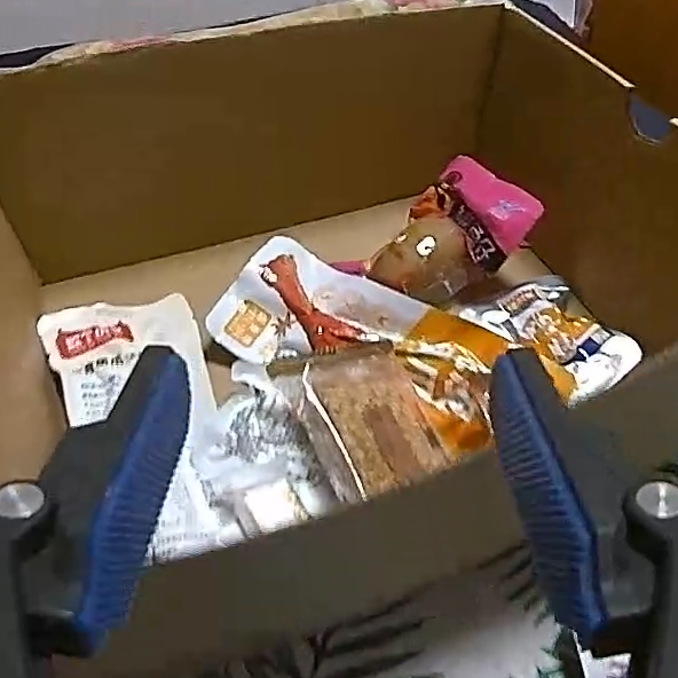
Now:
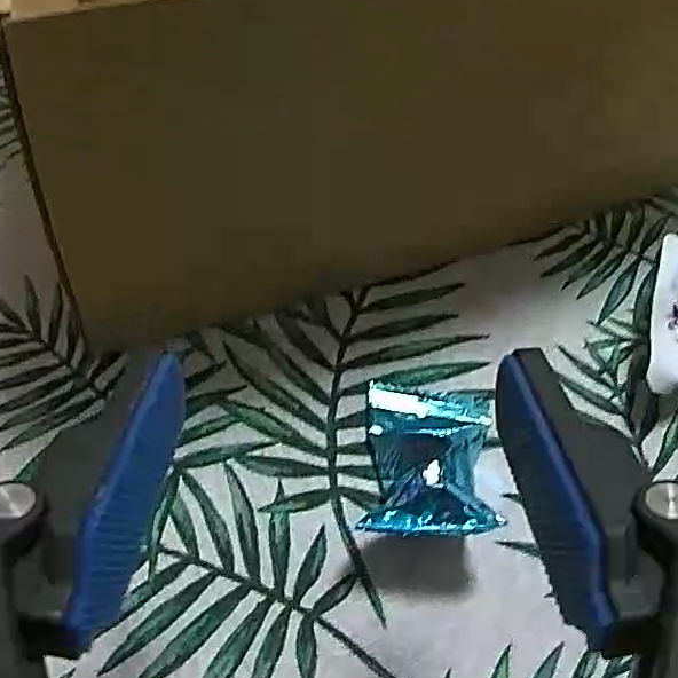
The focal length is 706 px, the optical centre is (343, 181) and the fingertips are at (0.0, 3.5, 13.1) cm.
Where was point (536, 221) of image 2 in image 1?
[507, 535]
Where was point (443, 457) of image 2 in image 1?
out of view
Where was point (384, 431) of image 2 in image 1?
out of view
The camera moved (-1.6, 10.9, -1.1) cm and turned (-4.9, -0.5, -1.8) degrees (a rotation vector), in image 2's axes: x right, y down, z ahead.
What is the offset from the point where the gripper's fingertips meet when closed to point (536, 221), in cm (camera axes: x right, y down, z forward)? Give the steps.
Match in image 1: (507, 535)
Lens distortion: too large to triangulate
Estimated depth ≈ 26.3 cm
Right of the camera ≈ 7.4 cm
Down from the camera ≈ 1.6 cm
Offset = (right, down, depth) − fingertips = (7.4, 1.6, 26.3) − (0.0, 3.5, 13.1) = (7.4, -1.9, 13.2) cm
Between the fingers? no
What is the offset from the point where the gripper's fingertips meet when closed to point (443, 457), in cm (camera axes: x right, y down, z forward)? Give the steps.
Match in image 1: out of view, so can't triangulate
Estimated depth ≈ 17.4 cm
Right of the camera ≈ 2.6 cm
Down from the camera ≈ 7.3 cm
Offset = (right, down, depth) − fingertips = (2.6, 7.3, 17.4) − (0.0, 3.5, 13.1) = (2.6, 3.8, 4.3) cm
Between the fingers? no
